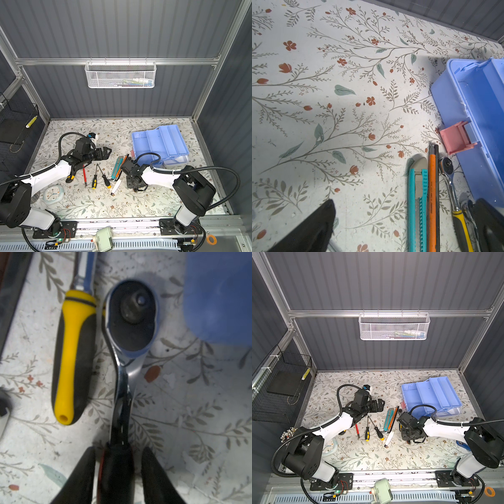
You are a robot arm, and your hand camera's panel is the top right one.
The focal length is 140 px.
How far away from the viewer does the spot at pixel (276,239) sit? Answer: 17.2 cm
How far away from the viewer does the teal knife at (417,196) sit? Answer: 20.6 cm
How far away from the viewer does the spot at pixel (269,167) sit? Answer: 19.1 cm
How far away from the viewer does the orange knife at (431,196) sit? Answer: 21.5 cm
